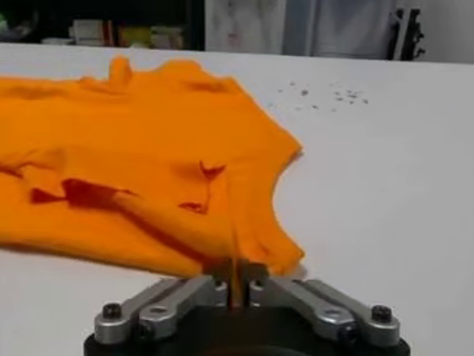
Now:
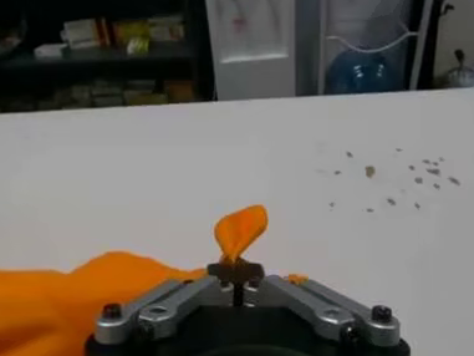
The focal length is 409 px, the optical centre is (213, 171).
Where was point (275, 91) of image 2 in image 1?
hidden
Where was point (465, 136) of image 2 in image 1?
[382, 84]
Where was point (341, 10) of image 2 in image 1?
[327, 43]
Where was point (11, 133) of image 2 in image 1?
[22, 54]
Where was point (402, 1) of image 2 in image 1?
[381, 42]
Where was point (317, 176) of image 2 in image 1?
[263, 93]
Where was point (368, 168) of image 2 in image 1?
[303, 93]
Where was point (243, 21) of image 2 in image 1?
[236, 36]
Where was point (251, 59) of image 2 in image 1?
hidden
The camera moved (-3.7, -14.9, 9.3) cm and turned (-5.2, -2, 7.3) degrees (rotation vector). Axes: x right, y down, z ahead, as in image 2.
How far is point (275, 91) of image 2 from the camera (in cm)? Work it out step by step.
In image 1: hidden, so can't triangulate
Depth: about 154.0 cm
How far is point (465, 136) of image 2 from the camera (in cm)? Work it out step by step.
In image 1: (382, 84)
Lens distortion: small
With the camera's turn undone = (382, 84) rotated by (5.2, 2, -7.3) degrees = (388, 20)
Disparity in y = 20 - 136 = -116 px
Pixels from centre = 20 - 171 = -151 px
Depth = (focal length * move down - pixels from centre * move ahead) / disparity = (409 * (-14.9) - (-151) * 9.3) / (-116) = (-6094.1 - (-1404.3)) / (-116) = -4689.8 / (-116) = 40.4 cm
